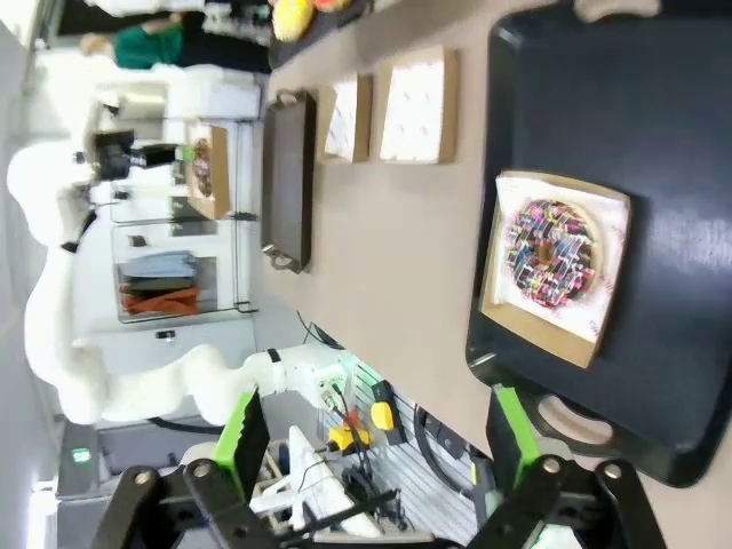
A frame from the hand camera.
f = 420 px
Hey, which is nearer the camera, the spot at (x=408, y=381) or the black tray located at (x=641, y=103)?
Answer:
The black tray located at (x=641, y=103)
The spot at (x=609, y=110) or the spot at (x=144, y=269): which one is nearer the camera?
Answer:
The spot at (x=609, y=110)
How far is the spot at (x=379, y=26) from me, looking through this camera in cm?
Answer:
56.4 centimeters
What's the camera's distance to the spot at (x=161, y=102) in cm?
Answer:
336.5 centimeters
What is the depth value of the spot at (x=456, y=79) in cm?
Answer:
44.2 centimeters
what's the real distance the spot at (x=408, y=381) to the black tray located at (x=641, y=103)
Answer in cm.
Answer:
46.4 centimeters
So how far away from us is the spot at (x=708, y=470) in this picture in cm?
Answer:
23.4 centimeters
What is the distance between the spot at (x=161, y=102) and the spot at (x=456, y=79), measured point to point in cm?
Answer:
390.4 centimeters
